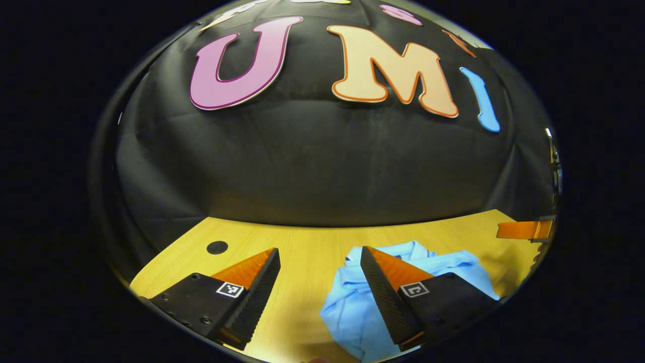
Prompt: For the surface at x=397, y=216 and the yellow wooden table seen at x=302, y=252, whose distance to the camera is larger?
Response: surface at x=397, y=216

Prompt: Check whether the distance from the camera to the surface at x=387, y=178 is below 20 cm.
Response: No.

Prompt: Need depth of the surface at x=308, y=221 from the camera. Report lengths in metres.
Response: 0.405

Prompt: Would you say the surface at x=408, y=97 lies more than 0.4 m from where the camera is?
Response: No.

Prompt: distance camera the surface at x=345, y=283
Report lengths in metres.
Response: 0.219

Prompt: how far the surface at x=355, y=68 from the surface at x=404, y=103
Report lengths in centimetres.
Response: 13.7

